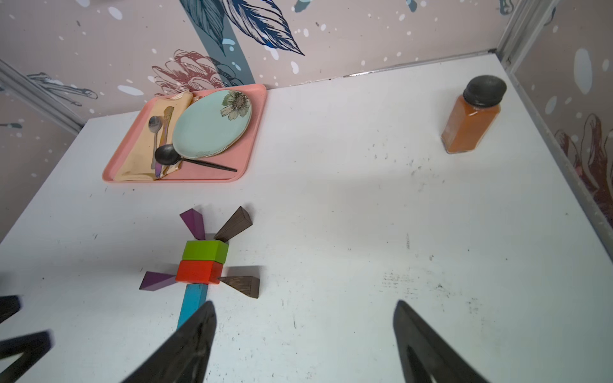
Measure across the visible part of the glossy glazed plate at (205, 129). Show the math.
Real size ~ 19.9 cm
Edges: (174, 149), (249, 99)
Size in pixels = sqrt((249 - 174)**2 + (149 - 99)**2) = 90 px
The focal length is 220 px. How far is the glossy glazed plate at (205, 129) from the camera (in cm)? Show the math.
Depth = focal length * real size / size in pixels = 220 * 19.9 / 90 = 48.6 cm
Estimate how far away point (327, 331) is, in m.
0.281
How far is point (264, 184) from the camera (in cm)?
41.2
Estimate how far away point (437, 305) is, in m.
0.269
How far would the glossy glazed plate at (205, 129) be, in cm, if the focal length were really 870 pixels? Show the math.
Depth = focal length * real size / size in pixels = 870 * 19.9 / 90 = 192.4 cm
